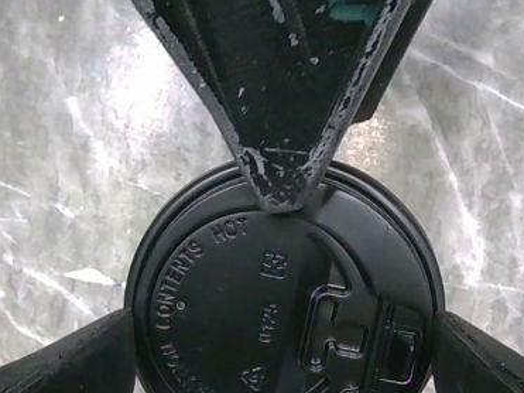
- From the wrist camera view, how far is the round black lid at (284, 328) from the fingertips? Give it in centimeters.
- ~0.4 centimeters
